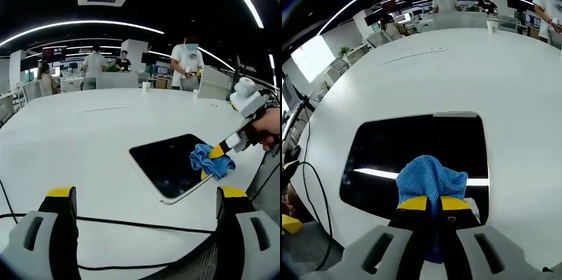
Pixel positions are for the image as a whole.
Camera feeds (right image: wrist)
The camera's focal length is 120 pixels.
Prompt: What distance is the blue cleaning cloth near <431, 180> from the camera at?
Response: Roughly 10.6cm

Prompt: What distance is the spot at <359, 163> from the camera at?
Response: Roughly 18.6cm

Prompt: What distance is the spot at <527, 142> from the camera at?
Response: Roughly 12.7cm

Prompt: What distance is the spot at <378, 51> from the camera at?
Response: Roughly 69.0cm

